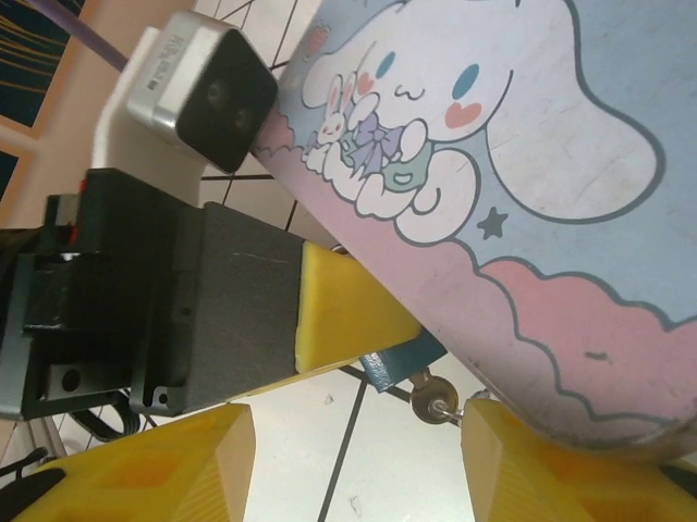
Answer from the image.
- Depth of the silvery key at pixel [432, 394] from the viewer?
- The silvery key at pixel [432, 394] sits about 12.8 cm away.
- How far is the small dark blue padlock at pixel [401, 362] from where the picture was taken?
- 12.7 cm, roughly.
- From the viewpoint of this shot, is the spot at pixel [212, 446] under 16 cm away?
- Yes.
